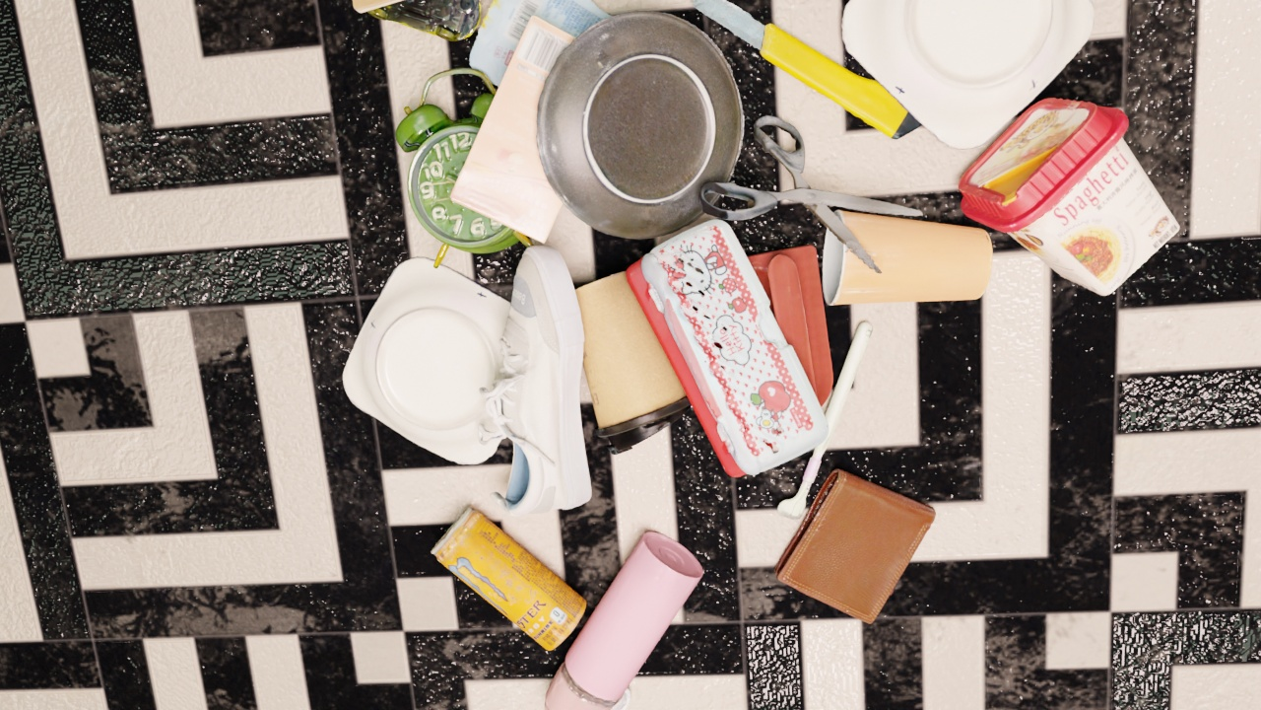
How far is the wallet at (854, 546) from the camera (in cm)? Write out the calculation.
Edges: (886, 488), (821, 602)
Actual size ≈ 11.9 cm
Size in pixels = √((886 - 821)² + (602 - 488)²) = 131 px
Focal length ≈ 900 px
Depth = focal length · actual size / size in pixels = 900 · 11.9 / 131 = 81.8 cm
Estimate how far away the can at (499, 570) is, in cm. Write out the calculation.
Edges: (448, 528), (573, 632)
Actual size ≈ 15.1 cm
Size in pixels = √((573 - 448)² + (632 - 528)²) = 163 px
Depth = focal length · actual size / size in pixels = 900 · 15.1 / 163 = 83.4 cm
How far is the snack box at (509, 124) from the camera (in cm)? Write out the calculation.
Edges: (572, 38), (492, 220)
Actual size ≈ 15.9 cm
Size in pixels = √((572 - 492)² + (220 - 38)²) = 199 px
Depth = focal length · actual size / size in pixels = 900 · 15.9 / 199 = 71.9 cm
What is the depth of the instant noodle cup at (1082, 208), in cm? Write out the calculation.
Edges: (1010, 125), (1146, 262)
Actual size ≈ 15.1 cm
Size in pixels = √((1146 - 1010)² + (262 - 125)²) = 193 px
Depth = focal length · actual size / size in pixels = 900 · 15.1 / 193 = 70.4 cm
